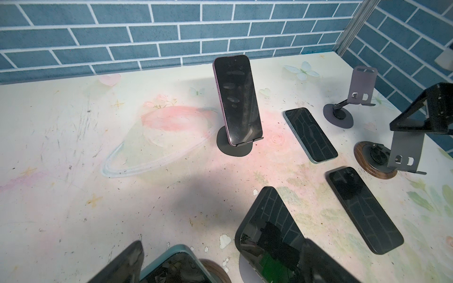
how far in front of the tool tip is the wood-rimmed stand seen at [211, 266], along the approach
Give it in millimeters. Format: JSON
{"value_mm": 84}
Can you see if the wood-rimmed stand seen at [211, 266] is left of the fingertips? Format: JSON
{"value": true}
